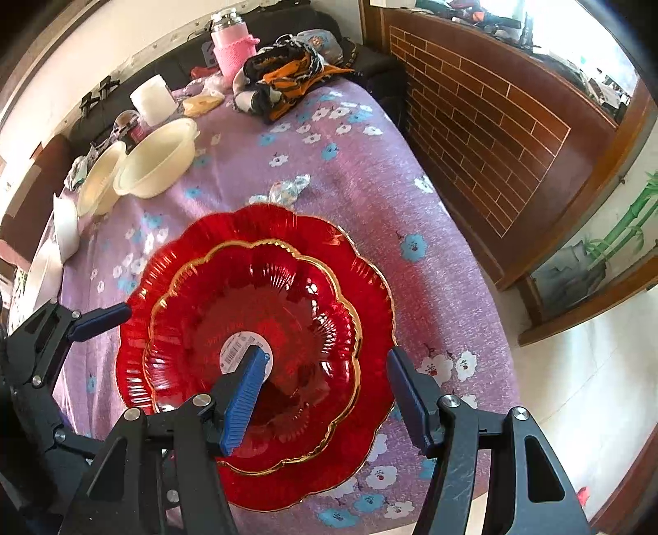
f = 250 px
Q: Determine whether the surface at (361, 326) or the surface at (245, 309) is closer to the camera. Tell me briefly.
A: The surface at (361, 326) is in front.
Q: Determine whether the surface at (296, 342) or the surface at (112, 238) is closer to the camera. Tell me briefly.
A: The surface at (296, 342) is in front.
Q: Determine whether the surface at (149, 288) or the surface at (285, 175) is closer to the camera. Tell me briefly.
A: The surface at (149, 288) is in front.
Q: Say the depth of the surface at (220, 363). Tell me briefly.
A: The surface at (220, 363) sits about 17.8 centimetres away.
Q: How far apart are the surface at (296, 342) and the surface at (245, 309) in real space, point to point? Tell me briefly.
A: Somewhere around 5.0 centimetres.
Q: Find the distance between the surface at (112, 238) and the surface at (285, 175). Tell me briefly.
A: Close to 27.2 centimetres.
